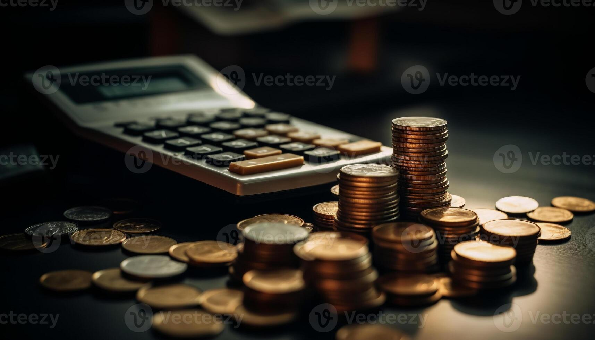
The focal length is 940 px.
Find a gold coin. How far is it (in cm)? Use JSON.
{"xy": [169, 296], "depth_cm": 27.4}
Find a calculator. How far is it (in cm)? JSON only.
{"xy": [199, 126], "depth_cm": 40.7}
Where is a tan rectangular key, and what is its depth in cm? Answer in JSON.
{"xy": [266, 163], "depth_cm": 33.4}
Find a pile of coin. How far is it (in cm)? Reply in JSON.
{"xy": [420, 163], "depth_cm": 31.7}
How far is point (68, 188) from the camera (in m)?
0.378
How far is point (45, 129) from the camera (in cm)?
40.8
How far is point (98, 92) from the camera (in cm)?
43.2
